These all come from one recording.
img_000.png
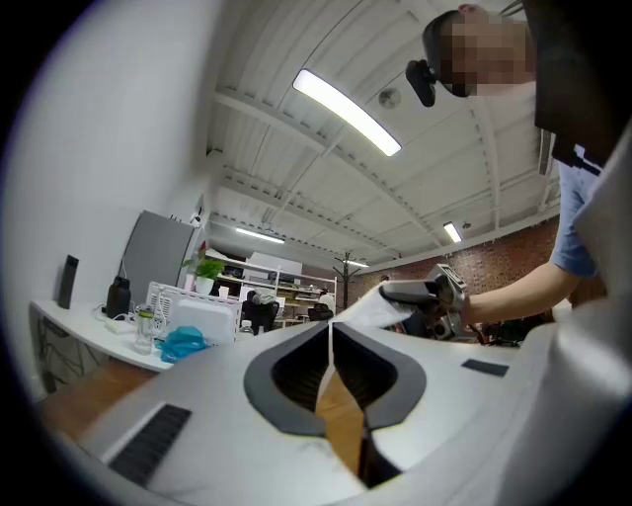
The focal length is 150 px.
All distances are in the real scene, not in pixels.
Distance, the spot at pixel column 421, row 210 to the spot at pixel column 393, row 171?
Estimated: 1.24 metres.
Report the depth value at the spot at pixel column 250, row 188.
The spot at pixel column 250, row 188 sits about 2.33 metres away.
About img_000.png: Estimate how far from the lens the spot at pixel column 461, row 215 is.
Estimated at 2.50 metres.
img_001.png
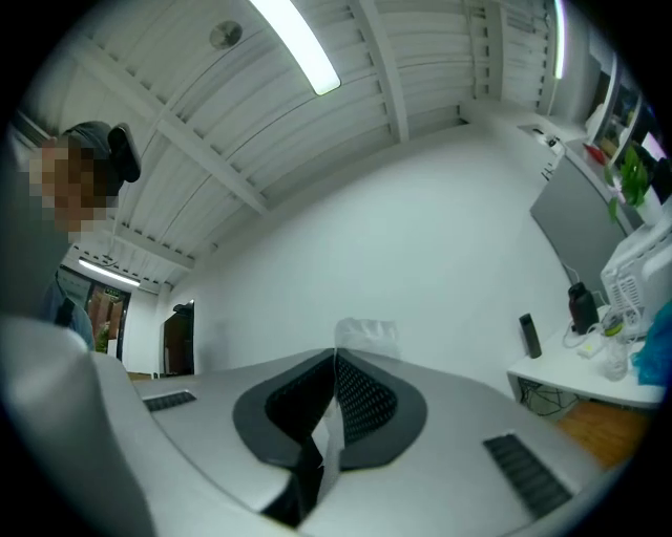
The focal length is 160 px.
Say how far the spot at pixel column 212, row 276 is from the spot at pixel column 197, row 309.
The distance is about 0.56 metres.
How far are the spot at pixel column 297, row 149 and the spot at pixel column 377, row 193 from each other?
Roughly 0.90 metres in a straight line.
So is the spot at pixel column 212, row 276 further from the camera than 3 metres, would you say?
No
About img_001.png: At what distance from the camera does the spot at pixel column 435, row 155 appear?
About 1.06 metres.
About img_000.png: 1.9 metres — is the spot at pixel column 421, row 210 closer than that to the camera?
No
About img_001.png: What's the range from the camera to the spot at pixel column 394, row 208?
1.05 metres, roughly.
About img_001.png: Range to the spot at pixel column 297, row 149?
It's about 1.30 metres away.
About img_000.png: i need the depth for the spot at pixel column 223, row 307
0.57 metres or so.
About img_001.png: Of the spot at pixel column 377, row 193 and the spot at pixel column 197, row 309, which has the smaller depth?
Looks like the spot at pixel column 377, row 193.
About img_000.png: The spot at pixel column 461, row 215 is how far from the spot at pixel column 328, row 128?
Approximately 3.13 metres.
